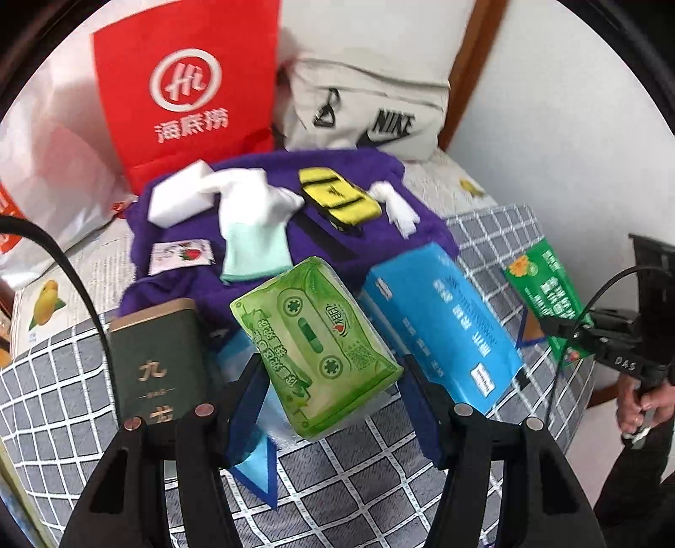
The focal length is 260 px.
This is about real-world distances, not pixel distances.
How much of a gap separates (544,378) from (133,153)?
61.0cm

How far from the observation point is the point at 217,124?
0.842ft

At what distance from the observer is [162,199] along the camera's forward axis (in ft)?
0.761

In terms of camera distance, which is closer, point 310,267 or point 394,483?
point 310,267

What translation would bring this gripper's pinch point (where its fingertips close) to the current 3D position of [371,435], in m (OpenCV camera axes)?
(0.032, 0.084, 0.062)

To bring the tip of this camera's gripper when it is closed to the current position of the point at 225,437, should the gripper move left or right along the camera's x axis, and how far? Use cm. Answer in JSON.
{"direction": "left", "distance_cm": 3.0}

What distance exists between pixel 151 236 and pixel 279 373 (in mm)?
237

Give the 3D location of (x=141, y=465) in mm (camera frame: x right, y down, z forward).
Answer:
(-52, 47, 44)

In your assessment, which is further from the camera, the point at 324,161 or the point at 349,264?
the point at 324,161

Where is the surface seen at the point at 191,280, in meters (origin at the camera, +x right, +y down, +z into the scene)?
(-0.136, -0.012, 0.223)

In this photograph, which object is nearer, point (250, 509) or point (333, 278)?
point (333, 278)

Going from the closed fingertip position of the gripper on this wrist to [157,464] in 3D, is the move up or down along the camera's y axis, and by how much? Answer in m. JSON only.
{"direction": "down", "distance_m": 0.018}

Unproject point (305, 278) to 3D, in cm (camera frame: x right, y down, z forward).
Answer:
(-1.2, -0.7, 11.7)

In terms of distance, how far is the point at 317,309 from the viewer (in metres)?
0.109

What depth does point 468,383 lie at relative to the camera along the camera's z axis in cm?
17.2

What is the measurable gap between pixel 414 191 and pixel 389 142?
0.304ft

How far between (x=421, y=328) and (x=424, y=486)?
0.147m

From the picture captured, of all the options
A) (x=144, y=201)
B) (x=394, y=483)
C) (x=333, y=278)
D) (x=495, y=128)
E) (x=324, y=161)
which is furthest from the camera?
(x=495, y=128)

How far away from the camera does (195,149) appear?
27.0cm

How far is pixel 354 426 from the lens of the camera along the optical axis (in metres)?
0.196

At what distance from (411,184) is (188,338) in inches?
15.35

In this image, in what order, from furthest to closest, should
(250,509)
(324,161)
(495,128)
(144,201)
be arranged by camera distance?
1. (495,128)
2. (324,161)
3. (144,201)
4. (250,509)

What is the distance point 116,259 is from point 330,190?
282 millimetres

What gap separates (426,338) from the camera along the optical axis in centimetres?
19.0

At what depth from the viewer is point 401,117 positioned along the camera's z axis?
1.125 feet

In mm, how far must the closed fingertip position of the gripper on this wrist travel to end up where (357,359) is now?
31

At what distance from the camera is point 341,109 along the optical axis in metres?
0.306
